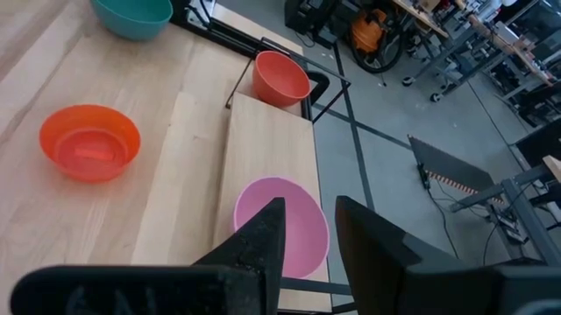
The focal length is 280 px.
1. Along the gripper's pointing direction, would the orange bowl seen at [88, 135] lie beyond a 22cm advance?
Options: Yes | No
Yes
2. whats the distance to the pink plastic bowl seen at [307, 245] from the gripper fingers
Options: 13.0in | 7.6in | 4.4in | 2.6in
13.0in
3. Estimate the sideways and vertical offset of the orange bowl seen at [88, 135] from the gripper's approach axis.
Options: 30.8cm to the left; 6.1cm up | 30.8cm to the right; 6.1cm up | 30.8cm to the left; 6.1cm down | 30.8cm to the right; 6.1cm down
30.8cm to the left; 6.1cm down
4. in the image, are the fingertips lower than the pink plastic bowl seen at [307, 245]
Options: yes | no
no
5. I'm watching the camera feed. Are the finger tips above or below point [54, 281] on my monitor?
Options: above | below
above
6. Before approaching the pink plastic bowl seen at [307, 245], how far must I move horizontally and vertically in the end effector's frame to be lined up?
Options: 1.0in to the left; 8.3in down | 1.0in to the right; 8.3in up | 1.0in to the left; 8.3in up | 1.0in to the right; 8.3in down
1.0in to the right; 8.3in down
